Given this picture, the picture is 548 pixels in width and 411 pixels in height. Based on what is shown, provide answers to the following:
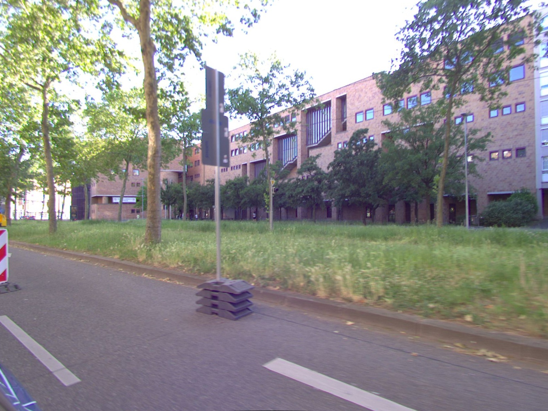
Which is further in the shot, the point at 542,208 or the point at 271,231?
the point at 542,208

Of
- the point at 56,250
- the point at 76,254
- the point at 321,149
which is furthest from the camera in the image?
the point at 321,149

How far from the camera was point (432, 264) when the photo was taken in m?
6.62

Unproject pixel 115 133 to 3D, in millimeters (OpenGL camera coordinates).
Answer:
(-17040, 7465, -36537)

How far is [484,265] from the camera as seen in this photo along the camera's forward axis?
612 cm

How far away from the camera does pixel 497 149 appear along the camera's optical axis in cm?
3571

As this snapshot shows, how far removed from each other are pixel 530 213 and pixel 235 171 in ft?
191

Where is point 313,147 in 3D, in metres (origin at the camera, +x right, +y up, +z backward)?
(6.94, 9.94, -59.90)

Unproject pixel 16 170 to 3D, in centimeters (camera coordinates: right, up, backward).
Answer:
(-1889, 249, -2498)

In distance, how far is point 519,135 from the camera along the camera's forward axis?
34.3 m

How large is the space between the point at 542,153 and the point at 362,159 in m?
17.9

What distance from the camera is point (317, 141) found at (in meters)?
59.1

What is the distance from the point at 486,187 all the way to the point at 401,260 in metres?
36.1

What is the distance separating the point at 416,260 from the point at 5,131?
27.5 meters

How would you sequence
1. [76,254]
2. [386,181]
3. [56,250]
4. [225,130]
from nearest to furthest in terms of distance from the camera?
[225,130] < [76,254] < [56,250] < [386,181]

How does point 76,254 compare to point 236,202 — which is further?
point 236,202

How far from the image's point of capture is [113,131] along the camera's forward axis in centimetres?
4084

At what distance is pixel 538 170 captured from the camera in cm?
3297

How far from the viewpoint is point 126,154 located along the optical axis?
119 feet

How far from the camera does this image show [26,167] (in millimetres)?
26160

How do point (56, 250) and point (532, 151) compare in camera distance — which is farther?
point (532, 151)

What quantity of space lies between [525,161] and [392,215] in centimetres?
1829

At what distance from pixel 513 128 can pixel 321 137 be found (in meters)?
28.7
